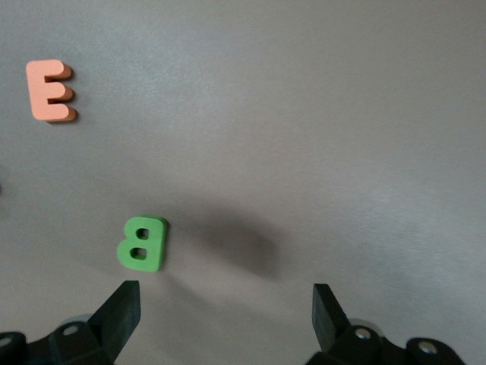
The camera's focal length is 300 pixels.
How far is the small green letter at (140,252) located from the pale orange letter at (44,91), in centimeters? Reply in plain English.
The distance separating the small green letter at (140,252) and the pale orange letter at (44,91) is roughly 10.4 cm.
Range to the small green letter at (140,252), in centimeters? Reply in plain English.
The photo places the small green letter at (140,252) at a depth of 17.5 cm.
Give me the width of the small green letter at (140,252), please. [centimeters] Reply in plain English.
The small green letter at (140,252) is roughly 2.3 cm across.
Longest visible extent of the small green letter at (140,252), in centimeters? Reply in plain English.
The longest visible dimension of the small green letter at (140,252) is 3.2 cm.
